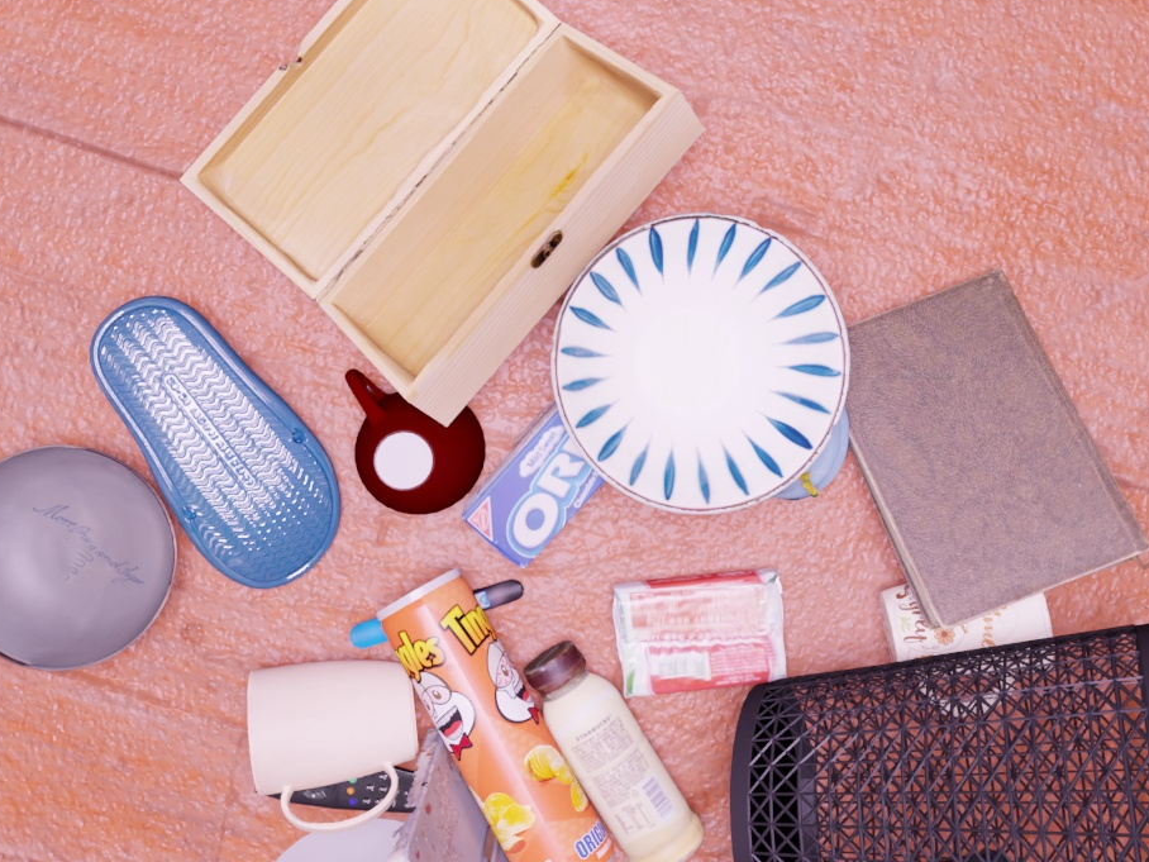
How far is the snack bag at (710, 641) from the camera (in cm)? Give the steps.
Edges: (615, 638), (783, 621)
Real span ≈ 11.6 cm
Span in pixels = √((783 - 615)² + (638 - 621)²) = 169 px
Focal length ≈ 1160 px
Distance = focal length × real span / span in pixels = 1160 × 11.6 / 169 = 79.6 cm
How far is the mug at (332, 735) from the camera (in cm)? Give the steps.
Edges: (248, 745), (418, 745)
Real span ≈ 11.2 cm
Span in pixels = 418 - 248 = 170 px
Distance = focal length × real span / span in pixels = 1160 × 11.2 / 170 = 76.4 cm
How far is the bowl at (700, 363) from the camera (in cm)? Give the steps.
Edges: (700, 214), (700, 513)
Real span ≈ 18.3 cm
Span in pixels = 513 - 214 = 299 px
Distance = focal length × real span / span in pixels = 1160 × 18.3 / 299 = 71.0 cm
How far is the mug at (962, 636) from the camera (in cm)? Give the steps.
Edges: (885, 624), (1046, 598)
Real span ≈ 11.1 cm
Span in pixels = √((1046 - 885)² + (624 - 598)²) = 163 px
Distance = focal length × real span / span in pixels = 1160 × 11.1 / 163 = 79.0 cm
